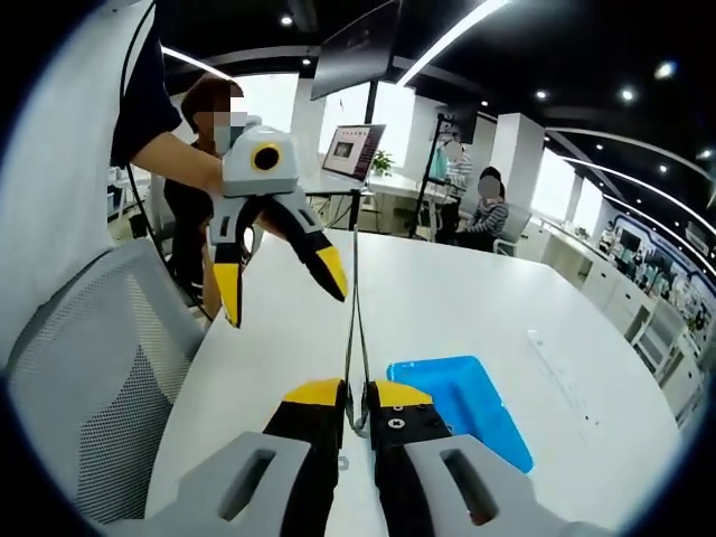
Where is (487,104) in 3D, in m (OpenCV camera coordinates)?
(2.359, -3.114, 3.054)

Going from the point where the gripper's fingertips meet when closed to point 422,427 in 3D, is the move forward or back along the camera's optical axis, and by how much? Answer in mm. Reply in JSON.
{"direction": "back", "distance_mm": 59}

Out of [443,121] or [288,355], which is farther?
[443,121]

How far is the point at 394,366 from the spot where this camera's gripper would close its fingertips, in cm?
11.5

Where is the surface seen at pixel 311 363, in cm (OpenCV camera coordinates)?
(-6.0, 11.3, 27.9)

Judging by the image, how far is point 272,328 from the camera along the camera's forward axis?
31.8 cm

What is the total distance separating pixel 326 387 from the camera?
96 millimetres

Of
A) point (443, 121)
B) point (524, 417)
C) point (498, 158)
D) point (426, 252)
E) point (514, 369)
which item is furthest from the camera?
point (498, 158)

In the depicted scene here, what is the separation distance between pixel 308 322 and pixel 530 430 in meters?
0.365

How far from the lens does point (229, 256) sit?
16.5 centimetres

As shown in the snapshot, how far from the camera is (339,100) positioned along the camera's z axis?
134.16 inches

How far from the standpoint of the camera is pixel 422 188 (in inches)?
69.83

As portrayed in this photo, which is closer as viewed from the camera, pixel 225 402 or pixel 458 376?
pixel 225 402

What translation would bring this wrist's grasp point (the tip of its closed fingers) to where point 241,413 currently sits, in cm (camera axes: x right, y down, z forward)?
(-12.8, 8.6, 6.9)

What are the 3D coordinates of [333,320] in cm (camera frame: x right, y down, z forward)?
(-3.9, 7.3, 35.9)

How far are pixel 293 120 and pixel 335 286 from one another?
4567 mm

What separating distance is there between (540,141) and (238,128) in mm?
4891

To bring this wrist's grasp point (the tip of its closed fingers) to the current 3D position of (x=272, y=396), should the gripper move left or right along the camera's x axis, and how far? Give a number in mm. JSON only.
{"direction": "left", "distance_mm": 100}

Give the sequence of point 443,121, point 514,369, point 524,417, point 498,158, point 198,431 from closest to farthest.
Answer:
1. point 198,431
2. point 524,417
3. point 514,369
4. point 443,121
5. point 498,158

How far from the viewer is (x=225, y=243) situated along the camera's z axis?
16.9 cm

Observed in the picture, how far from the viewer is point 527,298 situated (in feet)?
1.740

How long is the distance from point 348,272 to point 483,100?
456.9 cm

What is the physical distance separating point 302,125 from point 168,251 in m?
3.759

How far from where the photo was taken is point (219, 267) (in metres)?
0.157

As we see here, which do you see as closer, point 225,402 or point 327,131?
point 225,402

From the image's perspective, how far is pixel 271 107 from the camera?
3.392 metres

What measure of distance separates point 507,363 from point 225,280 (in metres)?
0.406
